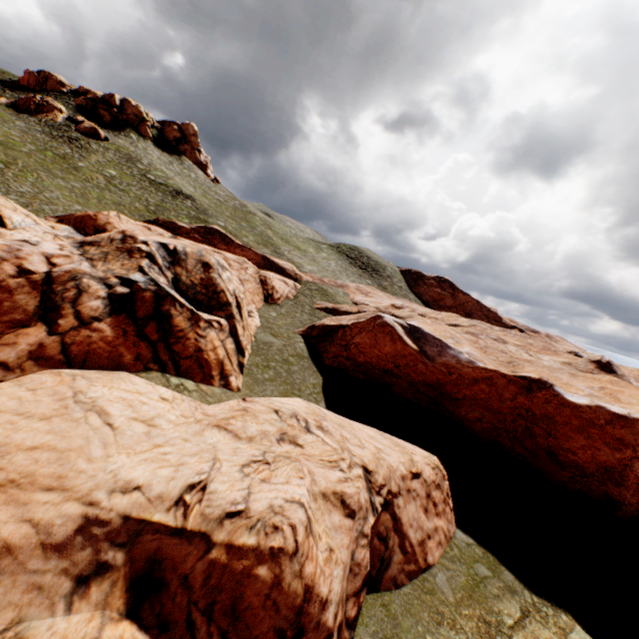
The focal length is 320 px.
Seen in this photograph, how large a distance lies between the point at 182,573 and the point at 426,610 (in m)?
9.67

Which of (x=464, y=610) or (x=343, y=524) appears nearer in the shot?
(x=343, y=524)

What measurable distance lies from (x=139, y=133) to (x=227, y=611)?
68270mm

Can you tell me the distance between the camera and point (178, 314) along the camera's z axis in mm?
15500

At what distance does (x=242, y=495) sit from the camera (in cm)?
884

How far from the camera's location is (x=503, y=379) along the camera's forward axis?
21.0 m

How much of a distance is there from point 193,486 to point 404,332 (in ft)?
58.2

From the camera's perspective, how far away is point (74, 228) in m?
22.5

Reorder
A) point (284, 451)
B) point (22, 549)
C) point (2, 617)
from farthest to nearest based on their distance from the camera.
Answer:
point (284, 451) → point (22, 549) → point (2, 617)

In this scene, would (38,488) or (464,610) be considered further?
(464,610)

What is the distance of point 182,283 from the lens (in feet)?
57.9

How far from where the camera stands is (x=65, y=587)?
681cm

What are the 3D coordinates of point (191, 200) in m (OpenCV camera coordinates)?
(-18.65, -17.34, 46.44)

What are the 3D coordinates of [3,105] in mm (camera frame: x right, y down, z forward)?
(-42962, -29117, 43438)

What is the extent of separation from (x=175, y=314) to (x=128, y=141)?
52.8 m

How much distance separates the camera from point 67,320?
12.4 m

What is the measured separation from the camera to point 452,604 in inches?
489

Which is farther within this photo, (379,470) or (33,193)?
(33,193)

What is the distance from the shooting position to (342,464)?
12266 mm

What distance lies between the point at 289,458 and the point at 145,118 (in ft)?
219

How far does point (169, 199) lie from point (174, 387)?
38.0 metres

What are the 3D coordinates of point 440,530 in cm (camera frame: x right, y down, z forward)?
(563, 981, 1484)

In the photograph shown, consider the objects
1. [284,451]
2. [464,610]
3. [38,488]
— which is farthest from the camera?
[464,610]
